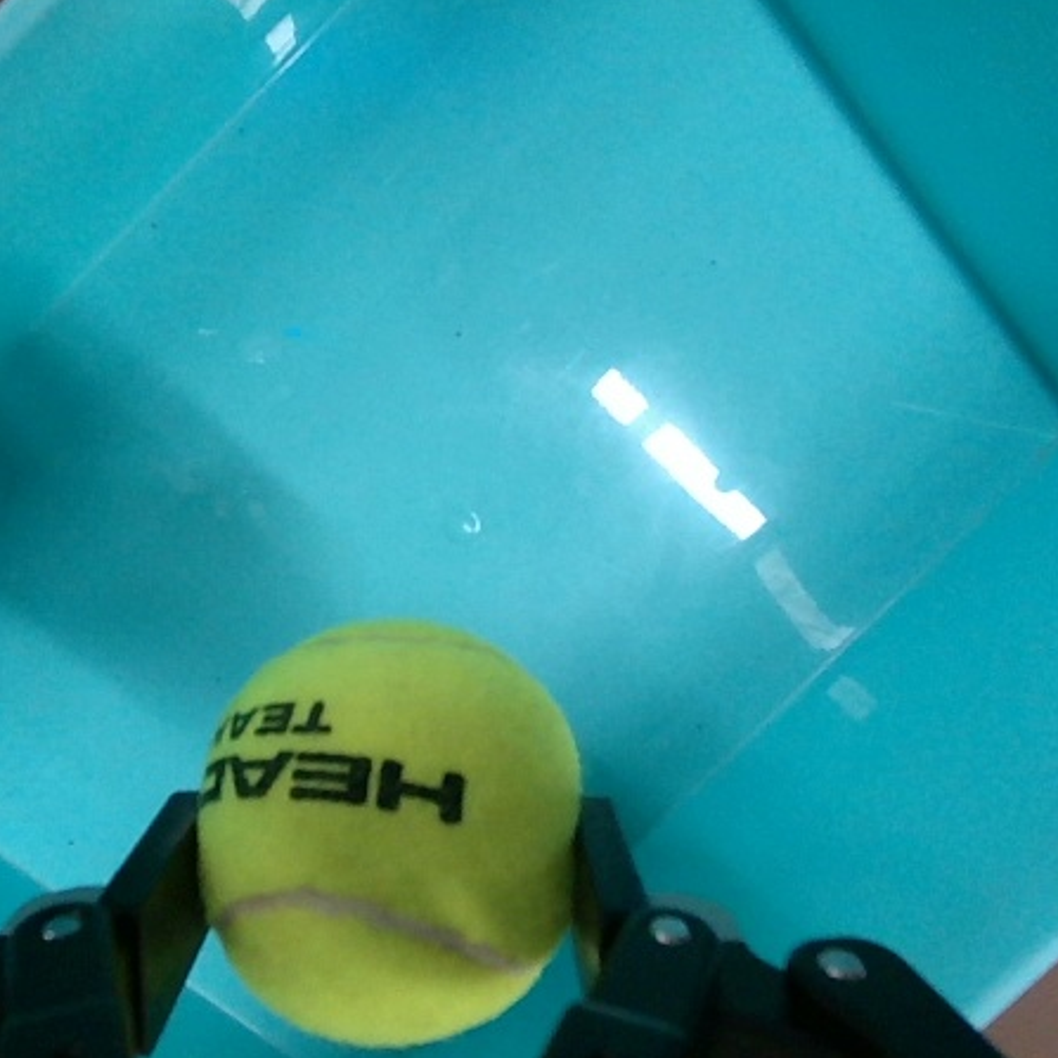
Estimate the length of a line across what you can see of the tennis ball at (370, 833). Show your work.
Real size ≈ 5.5 cm
Opposite edges: (200, 833), (573, 833)
Size in the image = 573 - 200 = 373 px
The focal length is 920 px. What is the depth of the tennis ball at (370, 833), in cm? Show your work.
Depth = focal length × real size / size in the image = 920 × 5.5 / 373 = 13.6 cm
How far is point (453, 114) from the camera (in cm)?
22.0
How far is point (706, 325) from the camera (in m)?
0.241
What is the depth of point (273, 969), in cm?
12.6
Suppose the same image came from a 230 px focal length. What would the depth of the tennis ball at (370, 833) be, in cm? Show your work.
Depth = focal length × real size / size in the image = 230 × 5.5 / 373 = 3.4 cm
